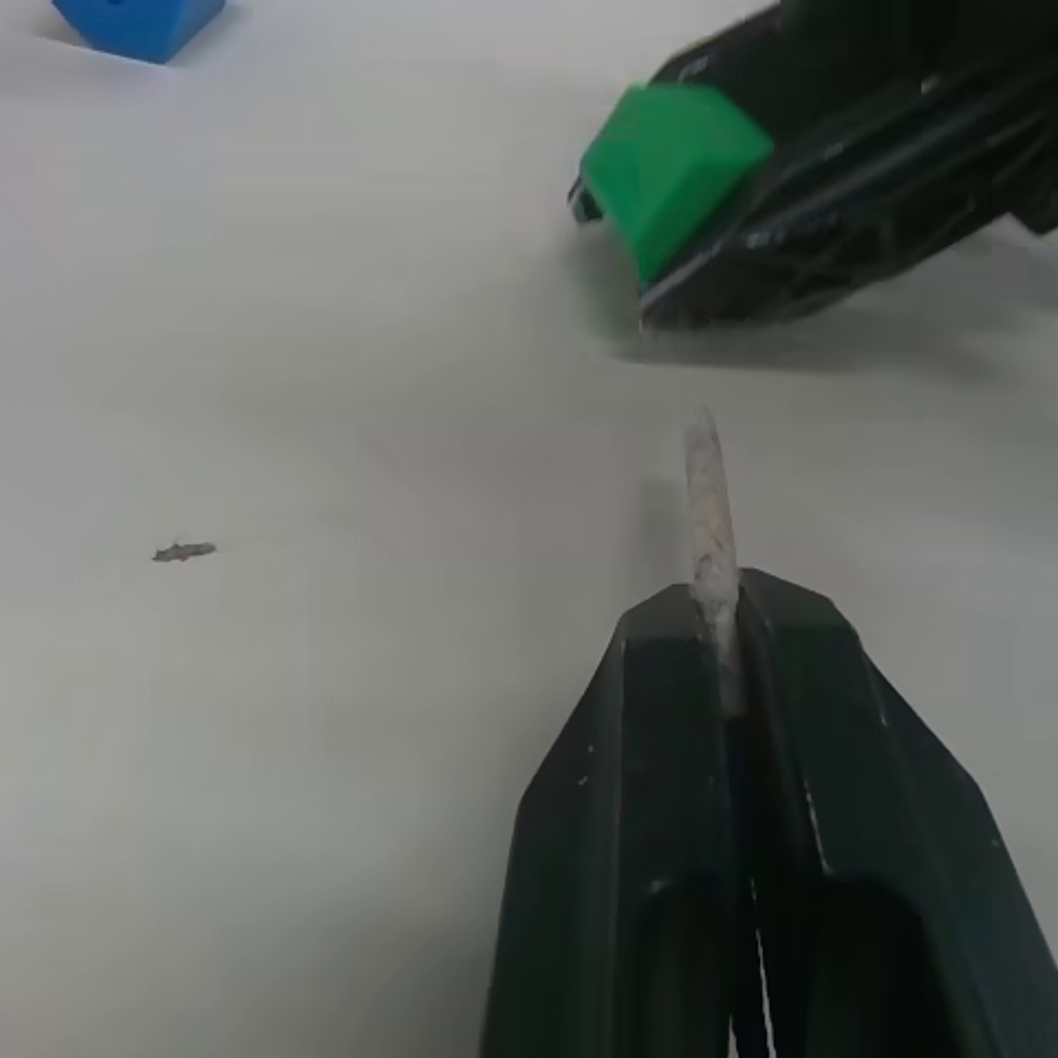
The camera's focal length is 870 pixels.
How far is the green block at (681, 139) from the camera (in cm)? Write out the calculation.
True size: about 2.9 cm
Edge pixels: (609, 217), (724, 95)
Apparent size = sqrt((724 - 609)^2 + (217 - 95)^2) = 168 px
Depth = focal length * true size / apparent size = 870 * 2.9 / 168 = 15.0 cm
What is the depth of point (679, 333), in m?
0.157
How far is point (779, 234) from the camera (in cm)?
13.2
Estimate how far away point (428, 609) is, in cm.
12.0
